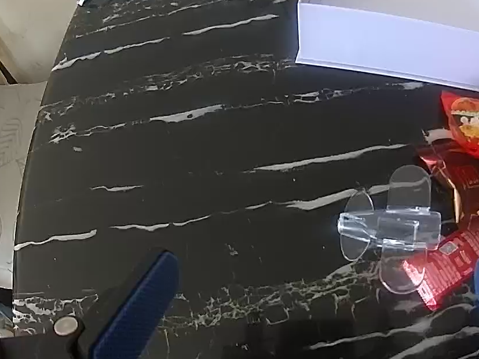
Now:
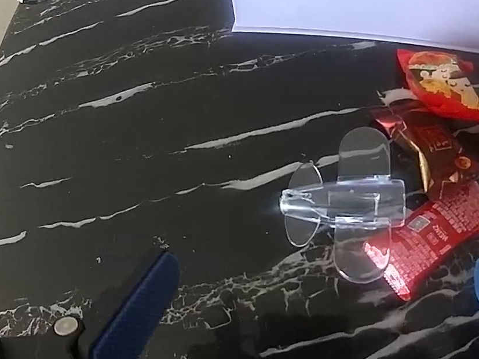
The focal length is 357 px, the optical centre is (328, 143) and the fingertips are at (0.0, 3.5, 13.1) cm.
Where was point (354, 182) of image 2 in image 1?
[399, 211]
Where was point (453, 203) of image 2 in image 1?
[477, 233]
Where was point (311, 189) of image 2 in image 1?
[364, 214]
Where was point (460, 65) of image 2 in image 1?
out of view
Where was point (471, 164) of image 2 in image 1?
out of view
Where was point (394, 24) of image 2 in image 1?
[441, 69]
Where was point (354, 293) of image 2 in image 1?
[391, 301]
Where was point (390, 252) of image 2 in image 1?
[424, 270]
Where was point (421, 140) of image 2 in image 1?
[457, 178]
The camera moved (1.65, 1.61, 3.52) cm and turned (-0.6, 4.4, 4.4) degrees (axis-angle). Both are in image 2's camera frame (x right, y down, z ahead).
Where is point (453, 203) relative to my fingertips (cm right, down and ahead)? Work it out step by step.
Same point in image 1: (477, 233)
Lens distortion: too large to triangulate
Estimated depth ≈ 17.7 cm
Right of the camera ≈ 6.6 cm
Down from the camera ≈ 3.2 cm
Offset = (right, down, depth) - fingertips = (6.6, 3.2, 17.7) - (0.0, 3.5, 13.1) = (6.6, -0.3, 4.6) cm
Is that point where the fingertips would close? no
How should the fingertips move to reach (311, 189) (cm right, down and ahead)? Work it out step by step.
Same point in image 1: (364, 214)
Lens distortion: small
Without the rotation = (364, 214) rotated by (0.6, -4.4, -4.4) degrees = (342, 208)
Shift in x = 342 - 311 = 31 px
Pixels from centre = 342 - 328 = 14 px
Depth = (focal length × move right - pixels from centre × move ahead) / shift = (357 × 1.65 - 14 × 3.52) / 31 = (589.05 - 49.28) / 31 = 539.77 / 31 = 17.4 cm
Right of the camera = (x - centre x) × depth / focal length = (311 - 328) × 17.4 / 357 = -0.8 cm
Down from the camera = (y - centre y) × depth / focal length = (189 - 143) × 17.4 / 357 = 2.2 cm
Offset = (right, down, depth) - fingertips = (-0.8, 2.2, 17.4) - (0.0, 3.5, 13.1) = (-0.8, -1.3, 4.3) cm
Is that point where the fingertips would close? no
